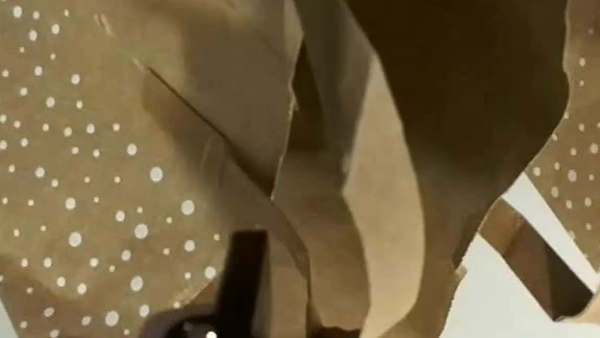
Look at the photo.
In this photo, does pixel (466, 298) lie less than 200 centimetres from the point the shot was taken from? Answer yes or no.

yes

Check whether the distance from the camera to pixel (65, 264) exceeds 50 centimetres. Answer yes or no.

no

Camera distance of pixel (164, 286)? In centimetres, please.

28.7

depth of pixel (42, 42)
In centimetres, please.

32.7

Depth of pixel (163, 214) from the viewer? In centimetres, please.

29.3

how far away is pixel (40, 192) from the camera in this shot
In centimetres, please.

31.6

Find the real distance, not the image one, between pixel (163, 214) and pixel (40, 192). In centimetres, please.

5.9

